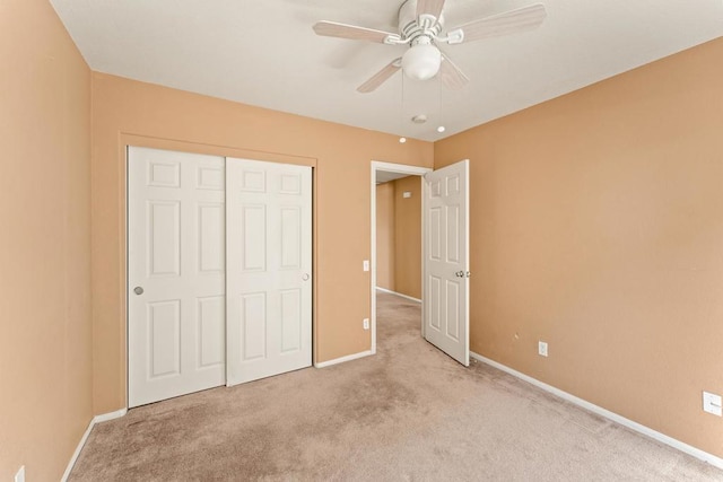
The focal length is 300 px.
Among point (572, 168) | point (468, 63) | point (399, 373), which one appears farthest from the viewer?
point (399, 373)

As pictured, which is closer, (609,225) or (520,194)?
(609,225)

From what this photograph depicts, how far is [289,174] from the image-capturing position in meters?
2.95

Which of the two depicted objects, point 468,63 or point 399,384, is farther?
point 399,384

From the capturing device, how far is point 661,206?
198 centimetres

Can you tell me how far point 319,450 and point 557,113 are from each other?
3150 millimetres

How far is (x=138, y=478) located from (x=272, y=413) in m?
0.83

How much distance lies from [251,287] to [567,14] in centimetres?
292

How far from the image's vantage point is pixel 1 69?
110 cm

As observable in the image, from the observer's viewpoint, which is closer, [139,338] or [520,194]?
[139,338]

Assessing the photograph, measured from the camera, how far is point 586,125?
7.72ft

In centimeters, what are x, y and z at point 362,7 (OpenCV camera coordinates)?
(0, -120, 154)

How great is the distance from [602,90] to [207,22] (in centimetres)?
273

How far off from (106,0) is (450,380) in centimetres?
348

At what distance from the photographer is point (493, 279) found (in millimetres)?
3127

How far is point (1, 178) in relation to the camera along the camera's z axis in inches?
43.5

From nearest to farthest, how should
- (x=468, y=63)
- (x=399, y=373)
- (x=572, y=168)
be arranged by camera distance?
(x=468, y=63) → (x=572, y=168) → (x=399, y=373)

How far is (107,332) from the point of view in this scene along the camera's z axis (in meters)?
2.18

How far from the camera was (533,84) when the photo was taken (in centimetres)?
233

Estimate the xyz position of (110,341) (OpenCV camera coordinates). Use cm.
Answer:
(-184, 74, 219)

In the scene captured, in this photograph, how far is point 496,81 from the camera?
2305 millimetres

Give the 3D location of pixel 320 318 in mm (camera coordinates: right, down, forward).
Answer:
(-424, 802, 3082)

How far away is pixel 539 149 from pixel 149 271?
3460 millimetres
